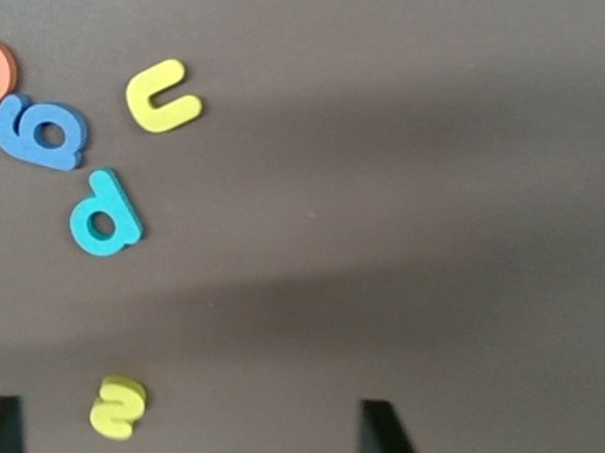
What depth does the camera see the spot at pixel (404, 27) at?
approximately 24.2 cm

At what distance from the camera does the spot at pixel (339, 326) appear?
approximately 27.5 cm

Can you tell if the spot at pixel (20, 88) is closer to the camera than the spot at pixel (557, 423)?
yes

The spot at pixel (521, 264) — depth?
approximately 27.6 cm

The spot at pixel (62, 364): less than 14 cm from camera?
no

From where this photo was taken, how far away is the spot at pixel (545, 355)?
approximately 28.9 cm

